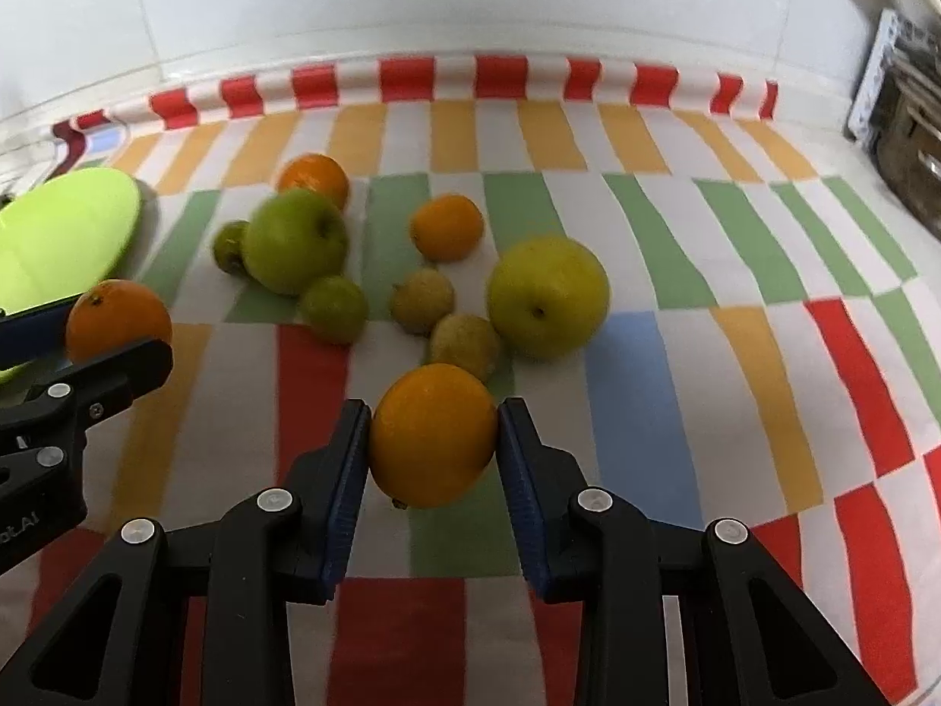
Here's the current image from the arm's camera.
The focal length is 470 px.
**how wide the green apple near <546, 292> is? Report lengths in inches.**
About 1.9 inches.

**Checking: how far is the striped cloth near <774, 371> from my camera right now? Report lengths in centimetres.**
Roughly 17.7 centimetres.

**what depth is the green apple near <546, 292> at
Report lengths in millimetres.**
166 millimetres.

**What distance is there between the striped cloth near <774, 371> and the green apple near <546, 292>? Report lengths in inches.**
It comes to 5.0 inches.

